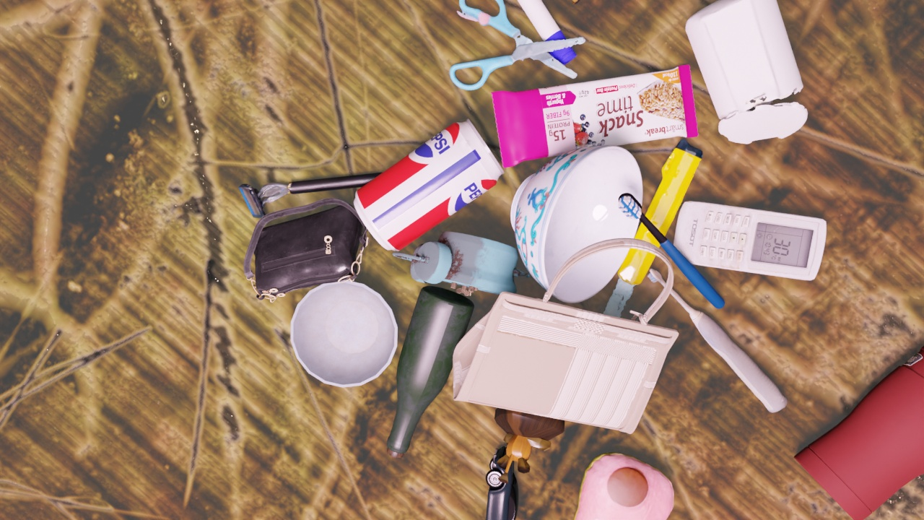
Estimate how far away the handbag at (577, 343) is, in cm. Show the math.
Opposite edges: (456, 345), (674, 343)
Physical size across the view ≈ 18.7 cm
Apparent size = √((674 − 456)² + (345 − 343)²) = 218 px
Focal length ≈ 660 px
Depth = focal length × physical size / apparent size = 660 × 18.7 / 218 = 56.6 cm
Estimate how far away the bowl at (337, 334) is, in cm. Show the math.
Opposite edges: (290, 334), (397, 334)
Physical size across the view ≈ 10.8 cm
Apparent size = 397 − 290 = 107 px
Depth = focal length × physical size / apparent size = 660 × 10.8 / 107 = 66.6 cm
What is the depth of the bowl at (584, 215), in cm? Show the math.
Opposite edges: (576, 149), (576, 303)
Physical size across the view ≈ 14.1 cm
Apparent size = 303 − 149 = 154 px
Depth = focal length × physical size / apparent size = 660 × 14.1 / 154 = 60.4 cm
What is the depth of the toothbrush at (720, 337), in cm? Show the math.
Opposite edges: (656, 270), (782, 409)
Physical size across the view ≈ 18.4 cm
Apparent size = √((782 − 656)² + (409 − 270)²) = 188 px
Depth = focal length × physical size / apparent size = 660 × 18.4 / 188 = 64.6 cm
